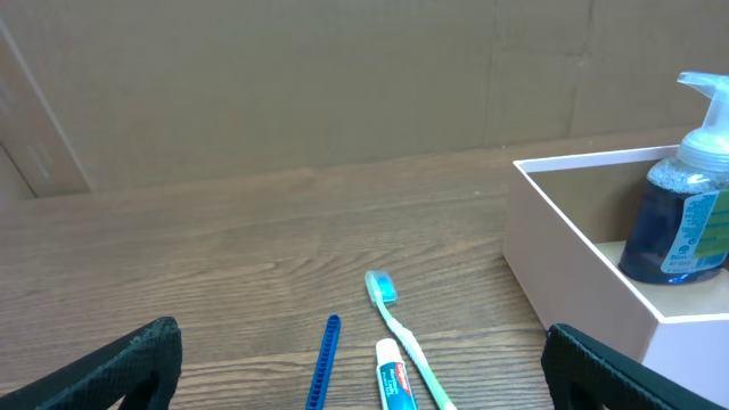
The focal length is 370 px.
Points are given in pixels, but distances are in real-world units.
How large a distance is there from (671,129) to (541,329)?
1.771 feet

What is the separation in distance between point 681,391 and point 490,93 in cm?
57.0

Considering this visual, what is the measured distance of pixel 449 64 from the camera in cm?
54.6

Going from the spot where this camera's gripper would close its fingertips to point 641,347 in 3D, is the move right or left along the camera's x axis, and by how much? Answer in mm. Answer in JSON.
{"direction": "right", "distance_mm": 138}

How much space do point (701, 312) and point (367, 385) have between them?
0.271m

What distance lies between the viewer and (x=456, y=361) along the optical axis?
276 millimetres

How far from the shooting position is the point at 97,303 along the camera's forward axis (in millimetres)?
368

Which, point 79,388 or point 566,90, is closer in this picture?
point 79,388

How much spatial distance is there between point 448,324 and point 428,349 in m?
0.030

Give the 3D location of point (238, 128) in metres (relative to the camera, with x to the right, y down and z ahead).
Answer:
(-0.196, -0.120, 0.568)

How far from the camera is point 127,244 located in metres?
0.460

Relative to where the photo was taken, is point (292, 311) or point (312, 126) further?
point (312, 126)

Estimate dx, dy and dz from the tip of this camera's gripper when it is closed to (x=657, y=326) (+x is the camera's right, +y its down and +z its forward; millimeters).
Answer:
(136, 22, 74)

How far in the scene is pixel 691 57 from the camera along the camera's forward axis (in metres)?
0.570

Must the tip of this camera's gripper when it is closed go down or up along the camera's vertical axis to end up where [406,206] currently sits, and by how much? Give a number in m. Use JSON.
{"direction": "up", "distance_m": 0.033}

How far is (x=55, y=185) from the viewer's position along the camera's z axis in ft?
1.959

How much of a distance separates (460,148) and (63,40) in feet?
1.938

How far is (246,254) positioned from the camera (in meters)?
0.417

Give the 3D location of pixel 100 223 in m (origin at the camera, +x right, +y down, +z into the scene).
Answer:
(-0.370, 0.024, 0.511)

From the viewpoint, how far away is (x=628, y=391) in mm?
66

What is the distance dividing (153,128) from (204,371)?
0.417 m

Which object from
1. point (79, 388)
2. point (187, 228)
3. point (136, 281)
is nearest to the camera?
point (79, 388)

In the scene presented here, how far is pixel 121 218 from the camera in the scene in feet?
1.715

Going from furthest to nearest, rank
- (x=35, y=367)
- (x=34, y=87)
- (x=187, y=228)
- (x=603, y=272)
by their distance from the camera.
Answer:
(x=34, y=87) → (x=187, y=228) → (x=35, y=367) → (x=603, y=272)

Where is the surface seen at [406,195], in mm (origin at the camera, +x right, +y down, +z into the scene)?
(54, -15, 502)

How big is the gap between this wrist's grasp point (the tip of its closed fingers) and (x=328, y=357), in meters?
0.204
